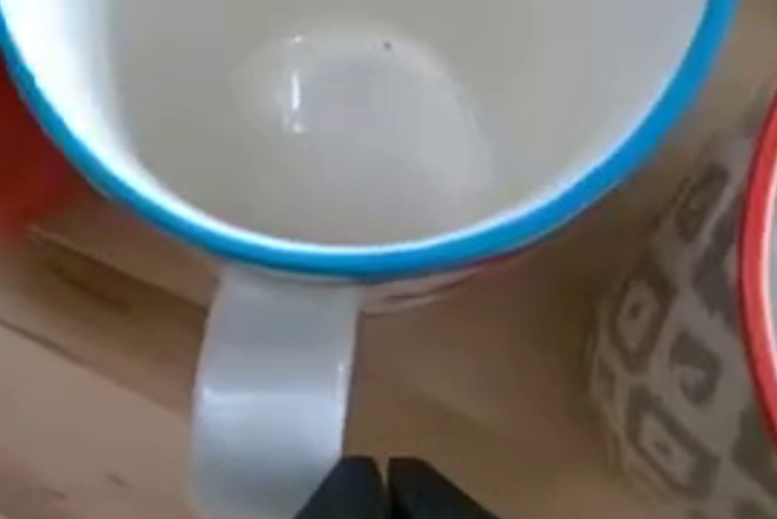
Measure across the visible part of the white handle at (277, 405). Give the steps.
Physical span ≈ 1.8 cm
Endpoints: (194, 393), (346, 415)
Span in the image = √((346 − 194)² + (415 − 393)²) = 154 px
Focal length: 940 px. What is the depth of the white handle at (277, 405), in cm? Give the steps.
Depth = focal length × physical span ÷ span in the image = 940 × 1.8 ÷ 154 = 11.0 cm
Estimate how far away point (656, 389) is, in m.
0.127
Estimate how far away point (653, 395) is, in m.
0.129
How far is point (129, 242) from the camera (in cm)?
25.6
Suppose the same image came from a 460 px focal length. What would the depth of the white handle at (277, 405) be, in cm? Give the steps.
Depth = focal length × physical span ÷ span in the image = 460 × 1.8 ÷ 154 = 5.4 cm
